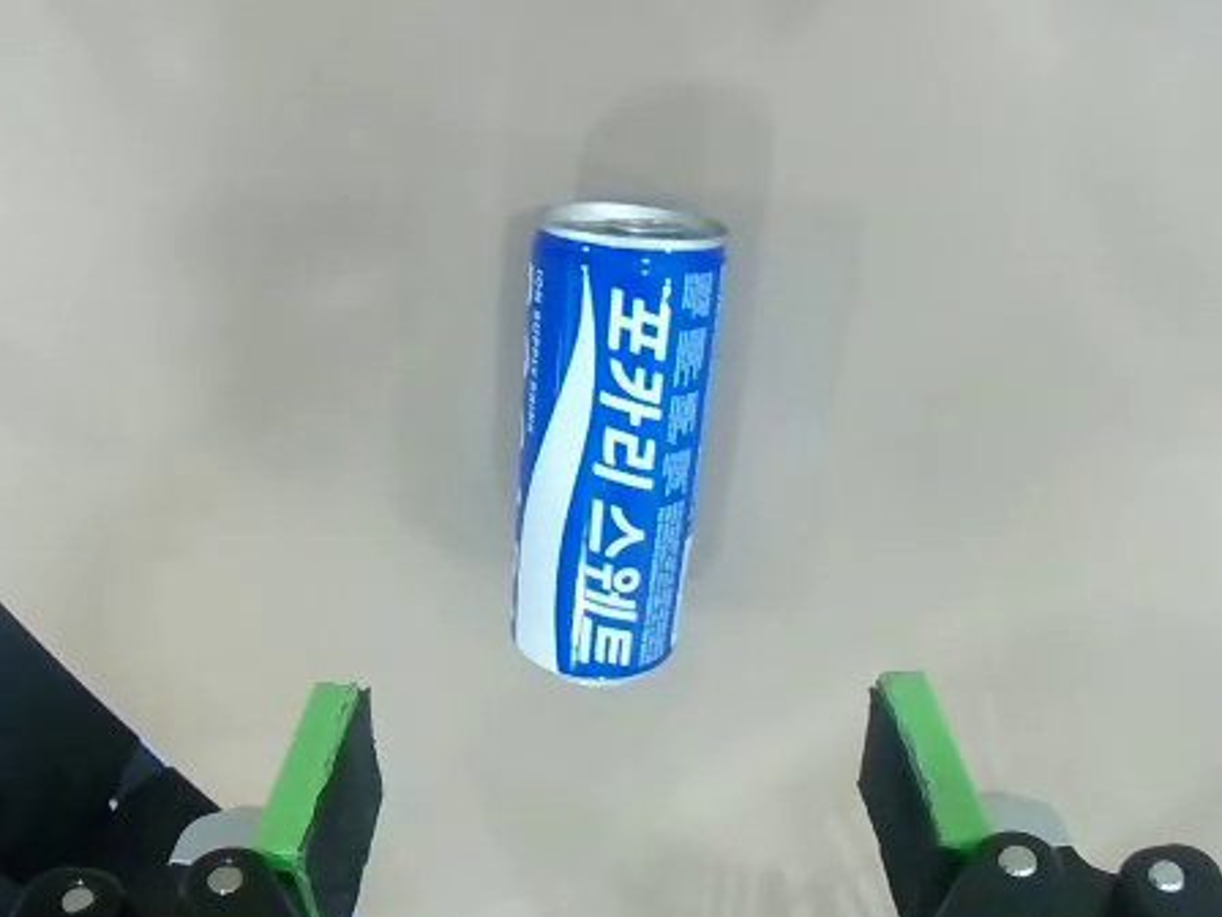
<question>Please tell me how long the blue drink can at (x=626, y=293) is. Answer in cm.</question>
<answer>Approximately 13.7 cm</answer>
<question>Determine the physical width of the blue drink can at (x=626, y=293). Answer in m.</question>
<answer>Approximately 0.048 m</answer>
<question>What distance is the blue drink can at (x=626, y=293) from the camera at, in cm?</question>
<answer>Approximately 24.0 cm</answer>
